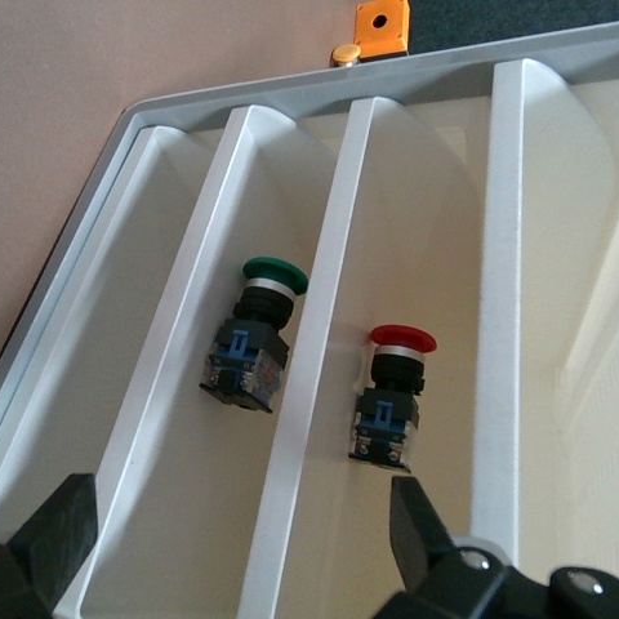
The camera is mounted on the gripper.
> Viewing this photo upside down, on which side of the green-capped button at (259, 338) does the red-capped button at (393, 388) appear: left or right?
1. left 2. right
1. left
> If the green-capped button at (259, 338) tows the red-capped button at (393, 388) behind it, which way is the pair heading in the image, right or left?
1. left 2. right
1. left
